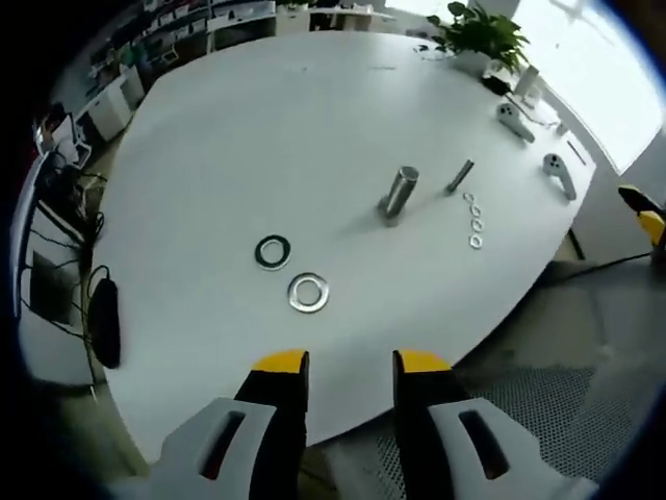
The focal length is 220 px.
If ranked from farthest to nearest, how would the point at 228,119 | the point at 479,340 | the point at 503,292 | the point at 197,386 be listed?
the point at 228,119 → the point at 503,292 → the point at 479,340 → the point at 197,386

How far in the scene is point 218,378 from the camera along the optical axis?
154mm

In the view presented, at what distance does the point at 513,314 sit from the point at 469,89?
669mm

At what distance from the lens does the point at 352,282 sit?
0.20 meters

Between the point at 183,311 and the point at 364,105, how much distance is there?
397mm

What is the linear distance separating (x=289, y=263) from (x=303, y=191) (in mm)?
84

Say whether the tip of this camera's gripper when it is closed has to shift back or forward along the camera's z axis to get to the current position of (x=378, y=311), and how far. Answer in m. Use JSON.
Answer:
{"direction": "forward", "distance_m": 0.070}

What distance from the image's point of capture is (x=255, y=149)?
254 mm

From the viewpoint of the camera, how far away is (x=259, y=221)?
8.46 inches

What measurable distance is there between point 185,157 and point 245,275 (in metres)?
0.23

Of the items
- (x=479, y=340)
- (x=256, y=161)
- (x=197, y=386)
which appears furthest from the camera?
(x=256, y=161)

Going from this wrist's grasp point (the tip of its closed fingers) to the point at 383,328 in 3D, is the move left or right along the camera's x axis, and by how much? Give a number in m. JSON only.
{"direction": "right", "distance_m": 0.034}

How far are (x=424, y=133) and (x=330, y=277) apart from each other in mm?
278

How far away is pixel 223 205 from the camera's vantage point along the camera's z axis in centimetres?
21.8

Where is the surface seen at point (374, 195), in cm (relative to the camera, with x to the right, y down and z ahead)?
(3.0, -6.7, 24.2)

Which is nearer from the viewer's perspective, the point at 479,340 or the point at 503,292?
the point at 479,340

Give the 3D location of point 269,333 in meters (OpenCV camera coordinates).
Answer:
(-0.069, 0.069, 0.176)

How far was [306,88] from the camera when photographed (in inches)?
13.04

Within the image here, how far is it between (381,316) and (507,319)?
164mm

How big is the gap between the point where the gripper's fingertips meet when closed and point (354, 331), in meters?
0.06

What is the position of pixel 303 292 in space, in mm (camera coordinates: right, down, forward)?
(-40, 33, 193)

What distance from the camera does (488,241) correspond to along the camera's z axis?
23.9cm

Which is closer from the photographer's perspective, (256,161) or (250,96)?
(256,161)

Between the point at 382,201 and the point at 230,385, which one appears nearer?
the point at 230,385

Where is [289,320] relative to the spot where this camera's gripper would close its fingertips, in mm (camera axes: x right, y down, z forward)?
(-48, 7, 59)

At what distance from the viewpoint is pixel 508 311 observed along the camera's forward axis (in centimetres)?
20.6

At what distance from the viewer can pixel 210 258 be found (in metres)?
0.19
